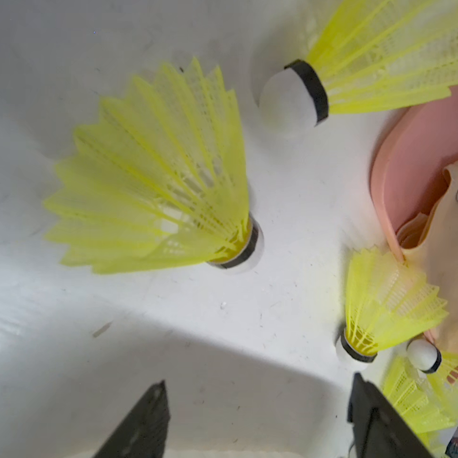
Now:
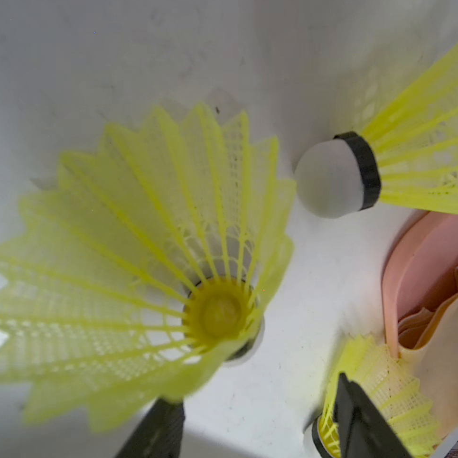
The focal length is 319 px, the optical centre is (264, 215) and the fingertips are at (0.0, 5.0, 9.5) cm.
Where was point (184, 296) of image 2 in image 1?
[195, 227]
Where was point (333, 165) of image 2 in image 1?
[288, 92]
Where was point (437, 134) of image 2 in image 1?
[362, 38]
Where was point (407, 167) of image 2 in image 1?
[345, 74]
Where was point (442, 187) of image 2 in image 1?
[377, 82]
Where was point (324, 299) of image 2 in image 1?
[321, 219]
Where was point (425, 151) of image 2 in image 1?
[356, 55]
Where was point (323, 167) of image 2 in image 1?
[279, 95]
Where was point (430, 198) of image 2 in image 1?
[371, 97]
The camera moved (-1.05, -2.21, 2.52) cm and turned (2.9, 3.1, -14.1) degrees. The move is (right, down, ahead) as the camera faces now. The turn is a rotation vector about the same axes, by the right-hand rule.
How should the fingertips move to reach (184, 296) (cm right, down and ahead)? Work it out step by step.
In image 1: (195, 227)
Lens distortion: small
With the camera's turn undone = (195, 227) rotated by (-2.9, -3.1, 14.1) degrees = (174, 224)
Shift in y = 224 - 296 = -72 px
Pixels from centre = 224 - 215 = 9 px
Depth = (focal length * move down - pixels from centre * move ahead) / shift = (319 * (-2.21) - 9 * 2.52) / (-72) = (-704.99 - 22.68) / (-72) = -727.67 / (-72) = 10.1 cm
Right of the camera: about -2.5 cm
Down from the camera: about 2.4 cm
Offset = (right, down, depth) - fingertips = (-2.5, 2.4, 10.1) - (0.0, 5.0, 9.5) = (-2.5, -2.6, 0.6) cm
Between the fingers? no
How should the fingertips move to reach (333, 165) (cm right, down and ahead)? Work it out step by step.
In image 1: (288, 92)
Lens distortion: small, but non-square pixels can throw off triangulation
Depth: about 10.3 cm
Right of the camera = (x - centre x) * depth / focal length = (333 - 264) * 10.3 / 319 = 2.2 cm
Down from the camera = (y - centre y) * depth / focal length = (165 - 215) * 10.3 / 319 = -1.6 cm
Offset = (right, down, depth) - fingertips = (2.2, -1.6, 10.3) - (0.0, 5.0, 9.5) = (2.2, -6.6, 0.8) cm
Between the fingers? no
